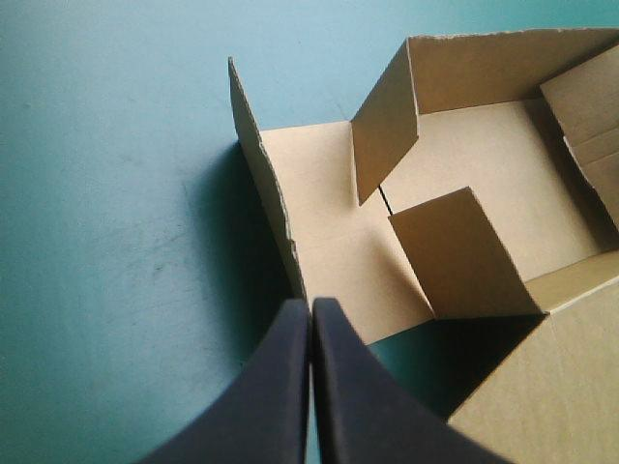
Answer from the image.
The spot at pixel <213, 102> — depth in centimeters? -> 37.1 cm
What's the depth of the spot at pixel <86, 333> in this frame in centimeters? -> 27.4 cm
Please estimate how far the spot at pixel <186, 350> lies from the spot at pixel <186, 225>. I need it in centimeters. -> 8.1 cm
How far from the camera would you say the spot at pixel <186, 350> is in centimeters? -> 29.1 cm
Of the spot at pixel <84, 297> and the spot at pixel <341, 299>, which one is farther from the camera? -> the spot at pixel <341, 299>
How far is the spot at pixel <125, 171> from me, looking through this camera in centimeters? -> 32.2 cm
